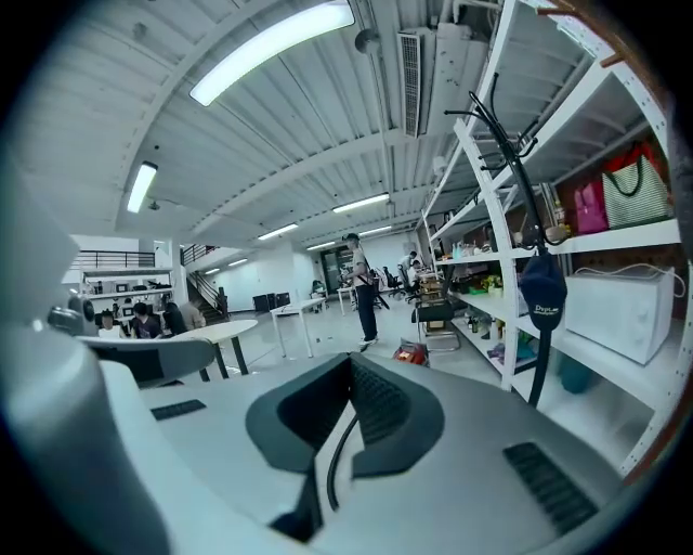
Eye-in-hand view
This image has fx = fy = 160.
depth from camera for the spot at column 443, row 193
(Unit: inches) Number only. 70.7
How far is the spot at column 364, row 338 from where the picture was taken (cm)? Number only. 253.0
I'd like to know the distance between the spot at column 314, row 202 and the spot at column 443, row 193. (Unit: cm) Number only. 285.6
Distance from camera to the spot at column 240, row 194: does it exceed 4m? No
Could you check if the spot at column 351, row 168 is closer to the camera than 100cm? No
